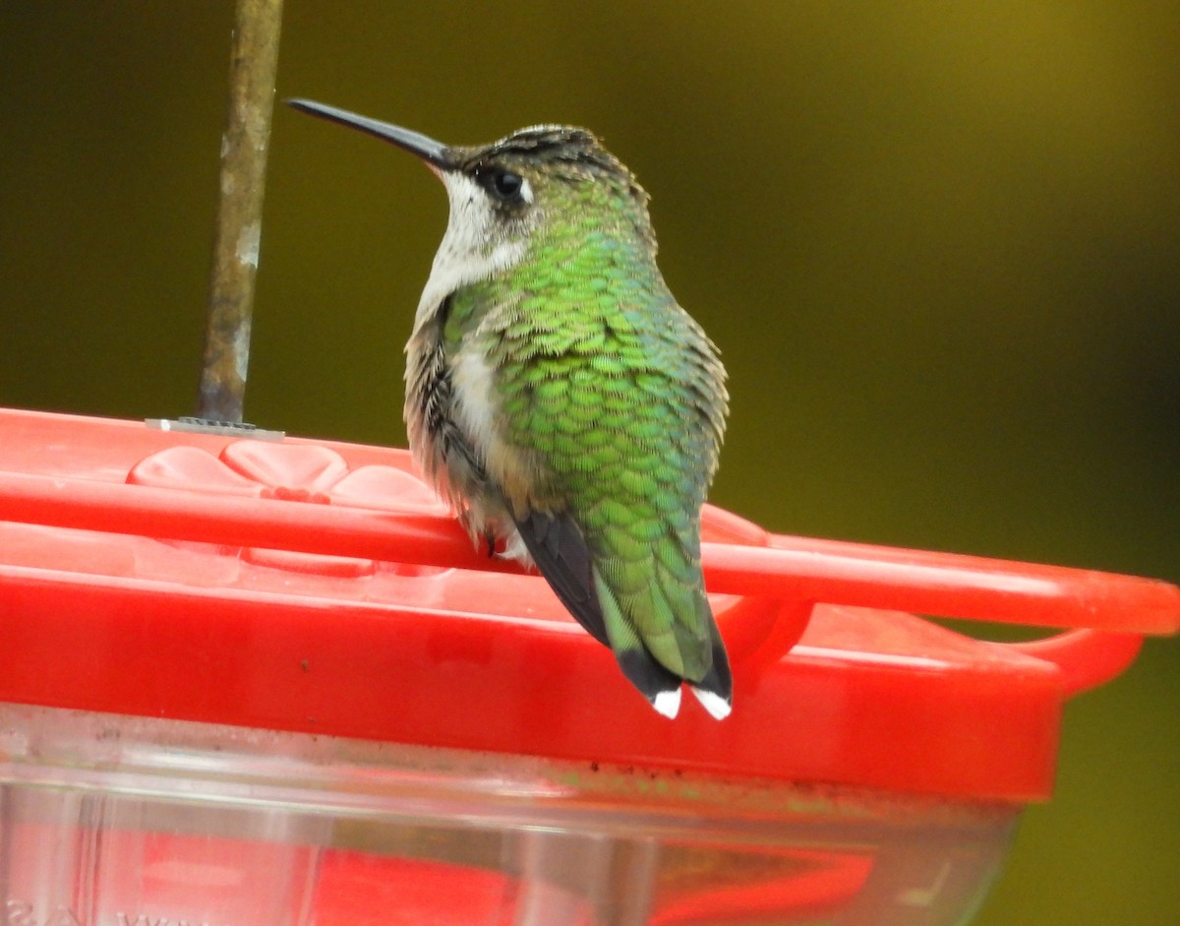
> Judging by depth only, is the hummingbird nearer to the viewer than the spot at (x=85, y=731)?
no
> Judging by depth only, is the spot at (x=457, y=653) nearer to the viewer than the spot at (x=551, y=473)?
yes
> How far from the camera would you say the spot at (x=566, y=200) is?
Maybe 11.0 inches.
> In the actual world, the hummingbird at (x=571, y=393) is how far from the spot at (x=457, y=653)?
Around 1.9 inches.
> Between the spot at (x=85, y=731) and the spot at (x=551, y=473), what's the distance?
Around 2.1 inches.
